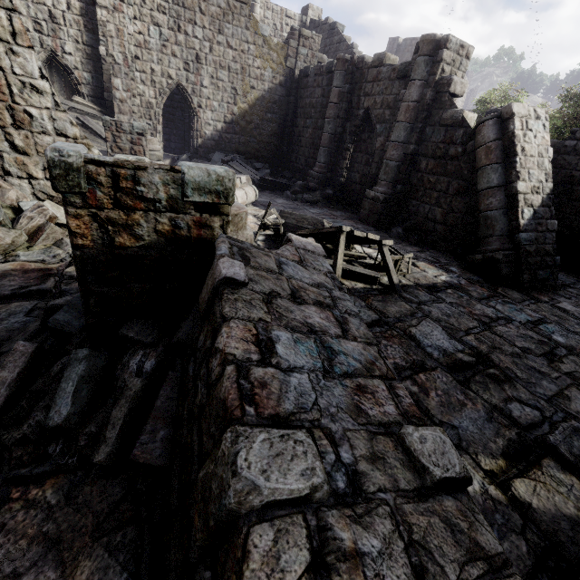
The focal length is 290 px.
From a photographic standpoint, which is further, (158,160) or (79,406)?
(158,160)

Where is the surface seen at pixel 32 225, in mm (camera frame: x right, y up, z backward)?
(-4657, 1170, -5238)

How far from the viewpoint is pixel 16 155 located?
6016 mm

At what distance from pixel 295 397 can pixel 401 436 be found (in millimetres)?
650

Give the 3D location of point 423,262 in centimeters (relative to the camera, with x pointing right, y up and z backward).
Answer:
(379, 78, -823)

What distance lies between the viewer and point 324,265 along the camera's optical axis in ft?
10.3

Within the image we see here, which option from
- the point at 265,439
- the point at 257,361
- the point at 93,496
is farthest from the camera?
the point at 93,496

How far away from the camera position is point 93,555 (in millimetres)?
1794

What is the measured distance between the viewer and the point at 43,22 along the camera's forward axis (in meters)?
11.7

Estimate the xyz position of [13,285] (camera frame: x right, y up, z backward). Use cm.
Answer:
(-392, 6, -411)

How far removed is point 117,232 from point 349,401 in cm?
225

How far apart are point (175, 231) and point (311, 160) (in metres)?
15.1

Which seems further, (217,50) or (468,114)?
(217,50)

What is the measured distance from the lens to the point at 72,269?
4770 millimetres

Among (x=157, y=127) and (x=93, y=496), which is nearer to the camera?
(x=93, y=496)

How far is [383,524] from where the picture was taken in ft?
3.89

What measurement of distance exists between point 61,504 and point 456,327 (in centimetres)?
557

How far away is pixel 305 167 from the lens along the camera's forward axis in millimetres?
16562

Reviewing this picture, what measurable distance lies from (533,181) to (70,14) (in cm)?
1808

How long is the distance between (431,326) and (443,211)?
6.16 metres

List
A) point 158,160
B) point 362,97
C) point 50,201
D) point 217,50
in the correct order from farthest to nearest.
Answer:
point 217,50 > point 362,97 > point 158,160 > point 50,201

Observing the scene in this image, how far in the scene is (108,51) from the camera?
1262 centimetres

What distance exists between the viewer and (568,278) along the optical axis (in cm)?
921
